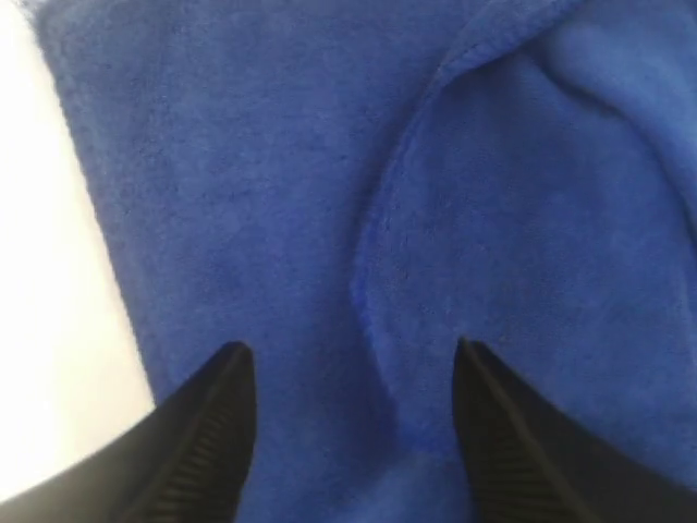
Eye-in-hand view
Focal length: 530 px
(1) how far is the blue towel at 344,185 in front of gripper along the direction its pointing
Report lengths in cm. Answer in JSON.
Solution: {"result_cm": 4.9}
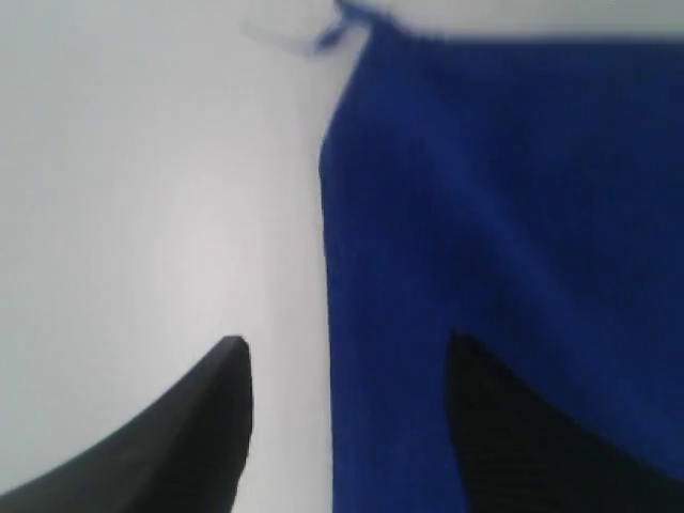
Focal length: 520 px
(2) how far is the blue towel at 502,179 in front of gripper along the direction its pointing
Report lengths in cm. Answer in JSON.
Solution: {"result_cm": 7.1}
